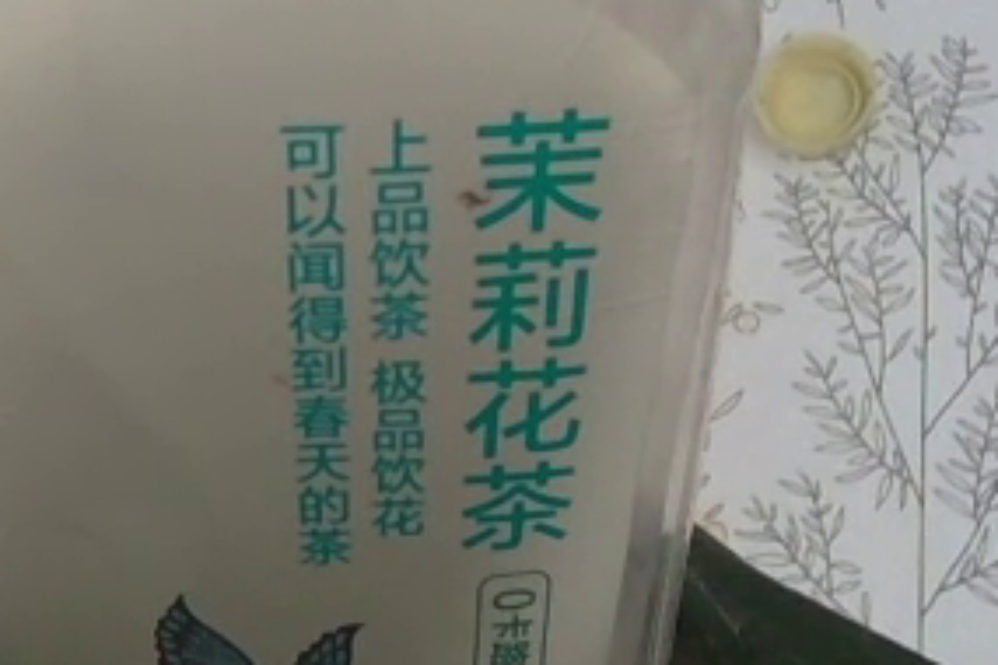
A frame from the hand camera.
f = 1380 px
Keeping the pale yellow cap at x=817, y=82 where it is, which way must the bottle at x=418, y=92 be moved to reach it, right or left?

right

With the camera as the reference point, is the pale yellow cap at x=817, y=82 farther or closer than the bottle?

farther

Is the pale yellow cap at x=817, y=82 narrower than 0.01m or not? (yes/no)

no

